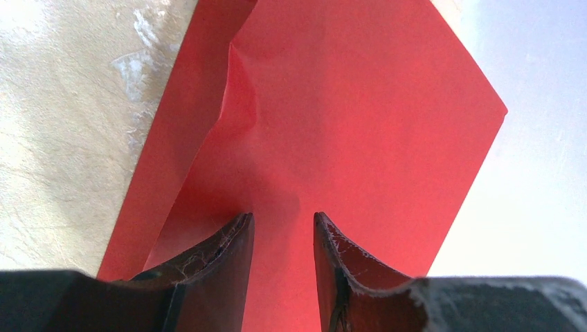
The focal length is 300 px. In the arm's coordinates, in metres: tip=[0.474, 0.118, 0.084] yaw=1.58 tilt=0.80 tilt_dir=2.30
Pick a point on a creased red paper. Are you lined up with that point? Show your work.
Creased red paper: pixel (347, 119)
Where the gripper would land if lowered vertically: (268, 207)
Gap right in the image ≈ 0.051 m
Gap up in the image ≈ 0.043 m
Image right, in the arm's axes = (cos(yaw), sin(yaw)) = (cos(1.58), sin(1.58)) = (-0.009, 1.000)
Image up, in the arm's axes = (-sin(yaw), cos(yaw)) = (-1.000, -0.009)
Move = gap right * image right + gap up * image up = 0.051 * (-0.009, 1.000) + 0.043 * (-1.000, -0.009) = (-0.043, 0.051) m
Goal = tip + move = (0.474, 0.118) + (-0.043, 0.051) = (0.431, 0.169) m
Length of the move = sqrt((-0.043)^2 + 0.051^2) = 0.067 m
Lined up (within 0.02 m)? 0.067 >= 0.02, so no
